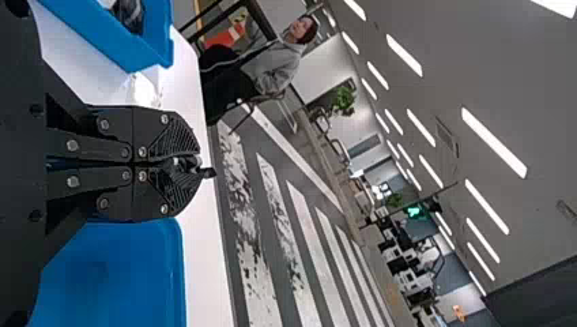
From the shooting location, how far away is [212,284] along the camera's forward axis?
436 mm

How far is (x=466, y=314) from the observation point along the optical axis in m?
8.68

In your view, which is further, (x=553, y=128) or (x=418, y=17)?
(x=418, y=17)

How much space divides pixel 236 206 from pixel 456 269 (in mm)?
8898

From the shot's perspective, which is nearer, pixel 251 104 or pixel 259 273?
pixel 259 273

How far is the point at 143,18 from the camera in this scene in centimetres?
63.4

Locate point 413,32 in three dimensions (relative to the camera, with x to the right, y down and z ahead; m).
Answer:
(1.879, -2.039, 4.605)

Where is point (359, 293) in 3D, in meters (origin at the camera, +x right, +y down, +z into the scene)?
(1.008, 1.985, 4.442)

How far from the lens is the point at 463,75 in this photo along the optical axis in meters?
3.90

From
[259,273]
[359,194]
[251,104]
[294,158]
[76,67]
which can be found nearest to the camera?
[76,67]

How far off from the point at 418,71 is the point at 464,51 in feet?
5.74

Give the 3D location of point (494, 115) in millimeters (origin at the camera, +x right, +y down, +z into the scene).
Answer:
(2545, -593, 3703)

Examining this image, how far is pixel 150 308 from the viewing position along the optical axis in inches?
10.47

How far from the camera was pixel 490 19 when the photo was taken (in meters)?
2.87

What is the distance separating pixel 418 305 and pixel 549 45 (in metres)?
7.79

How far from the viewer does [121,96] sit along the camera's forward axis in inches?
18.76

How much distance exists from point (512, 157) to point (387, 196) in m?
4.29

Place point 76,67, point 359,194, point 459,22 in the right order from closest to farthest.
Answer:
point 76,67 → point 459,22 → point 359,194

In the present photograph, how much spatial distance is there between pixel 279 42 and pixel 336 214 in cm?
446.2

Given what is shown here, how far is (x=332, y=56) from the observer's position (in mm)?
7845

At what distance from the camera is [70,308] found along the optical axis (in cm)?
25.4

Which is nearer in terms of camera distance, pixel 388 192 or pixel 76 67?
pixel 76 67

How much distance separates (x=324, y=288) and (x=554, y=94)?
2.87 m
